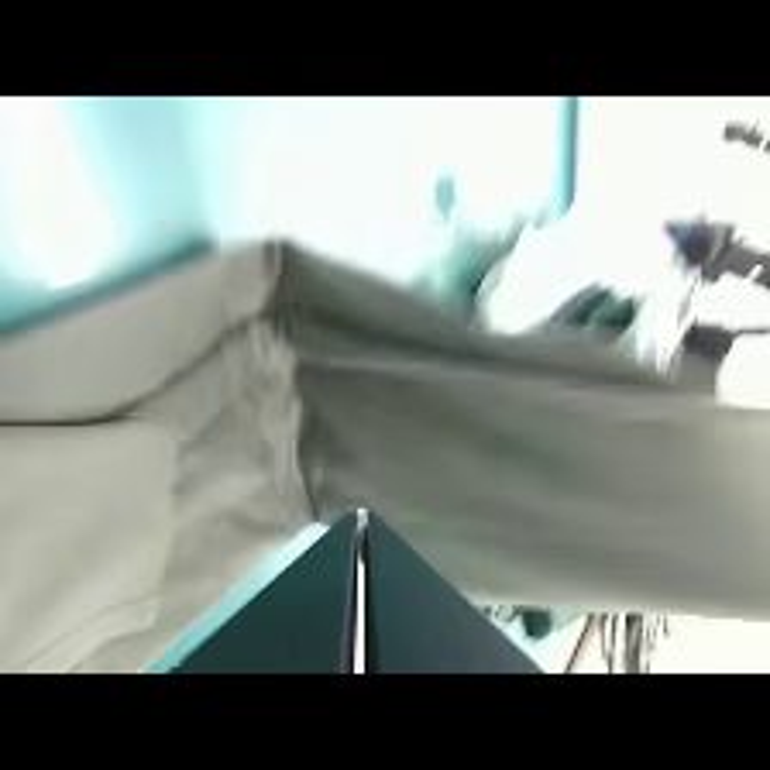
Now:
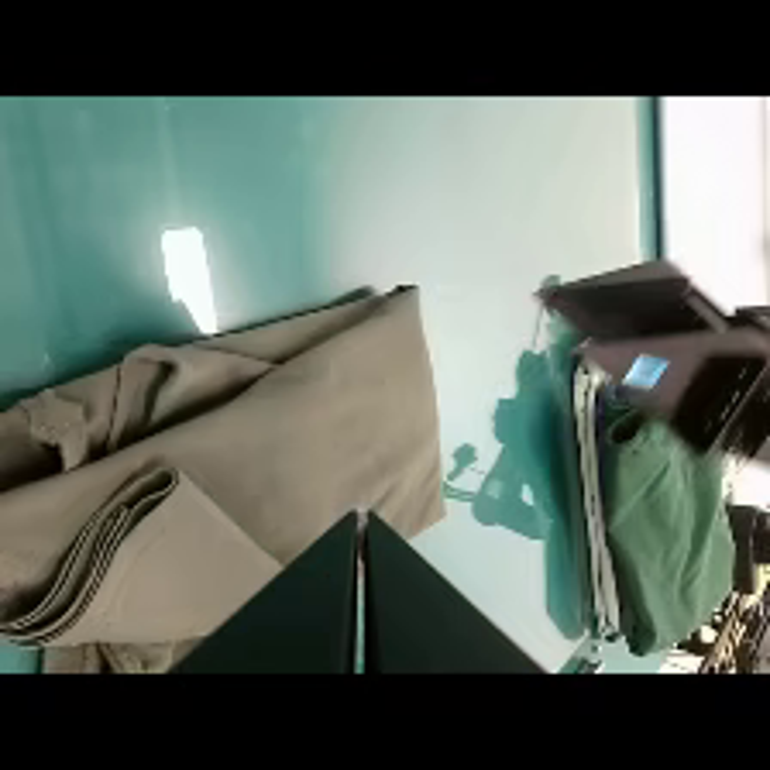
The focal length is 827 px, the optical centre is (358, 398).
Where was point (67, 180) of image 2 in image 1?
out of view
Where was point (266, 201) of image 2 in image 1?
out of view
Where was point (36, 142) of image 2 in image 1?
out of view
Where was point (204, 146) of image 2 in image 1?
out of view
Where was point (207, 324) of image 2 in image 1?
out of view
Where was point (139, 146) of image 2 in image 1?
out of view
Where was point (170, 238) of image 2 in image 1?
out of view
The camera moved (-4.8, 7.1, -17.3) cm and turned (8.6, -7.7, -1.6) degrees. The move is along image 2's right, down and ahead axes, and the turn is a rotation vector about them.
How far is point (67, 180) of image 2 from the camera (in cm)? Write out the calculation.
Same point in image 1: out of view, so can't triangulate
Estimated depth: about 39.3 cm
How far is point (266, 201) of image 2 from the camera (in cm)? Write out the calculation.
Same point in image 1: out of view, so can't triangulate
Estimated depth: about 49.6 cm
